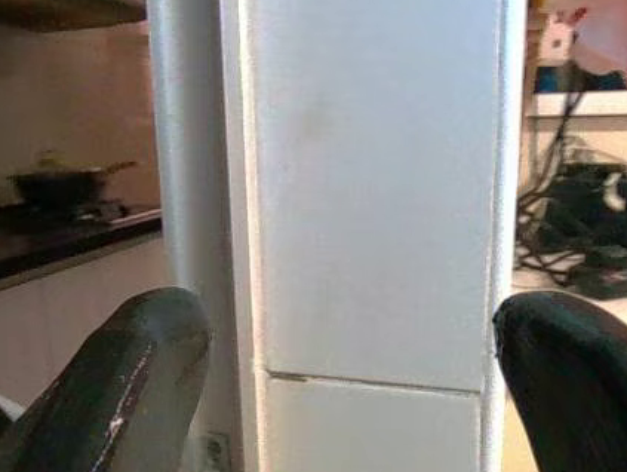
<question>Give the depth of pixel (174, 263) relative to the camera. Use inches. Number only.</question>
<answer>14.3</answer>
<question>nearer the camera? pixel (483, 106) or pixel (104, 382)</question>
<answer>pixel (104, 382)</answer>
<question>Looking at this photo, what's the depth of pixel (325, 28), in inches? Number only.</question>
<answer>12.4</answer>
